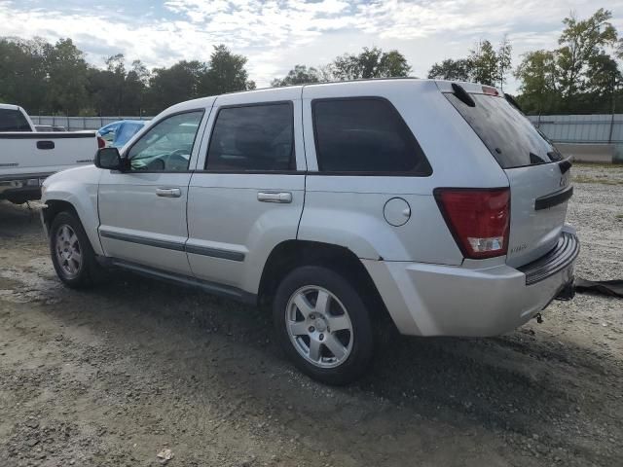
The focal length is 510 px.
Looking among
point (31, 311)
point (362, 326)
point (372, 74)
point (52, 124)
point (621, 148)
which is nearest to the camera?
point (362, 326)

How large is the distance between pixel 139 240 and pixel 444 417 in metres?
2.77

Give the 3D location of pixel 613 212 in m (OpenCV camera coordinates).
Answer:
(5.34, -0.37, 9.03)

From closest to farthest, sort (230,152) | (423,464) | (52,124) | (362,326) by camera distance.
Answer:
(423,464) → (362,326) → (230,152) → (52,124)

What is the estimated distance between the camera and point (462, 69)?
44062 mm

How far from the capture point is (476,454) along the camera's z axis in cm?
263

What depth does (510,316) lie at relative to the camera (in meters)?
2.75

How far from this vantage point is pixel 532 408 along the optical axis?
9.93 ft

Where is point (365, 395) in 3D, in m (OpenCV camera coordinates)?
(0.34, 1.02, 3.20)

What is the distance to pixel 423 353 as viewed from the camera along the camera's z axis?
3707 millimetres

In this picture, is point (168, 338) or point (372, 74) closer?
point (168, 338)

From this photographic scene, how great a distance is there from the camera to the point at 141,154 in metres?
4.39

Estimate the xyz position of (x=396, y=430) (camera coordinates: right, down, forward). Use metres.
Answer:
(0.48, 1.10, 2.85)

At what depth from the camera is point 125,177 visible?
439 centimetres

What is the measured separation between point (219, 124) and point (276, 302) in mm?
1422

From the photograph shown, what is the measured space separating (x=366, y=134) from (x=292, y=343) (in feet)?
4.77

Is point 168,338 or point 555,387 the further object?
point 168,338

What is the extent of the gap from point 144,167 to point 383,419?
110 inches

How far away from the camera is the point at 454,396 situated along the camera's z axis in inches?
125

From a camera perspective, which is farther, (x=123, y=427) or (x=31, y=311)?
(x=31, y=311)

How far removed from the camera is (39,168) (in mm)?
7883

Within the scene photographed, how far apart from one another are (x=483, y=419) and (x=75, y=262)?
4.07m

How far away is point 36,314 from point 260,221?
2521 millimetres
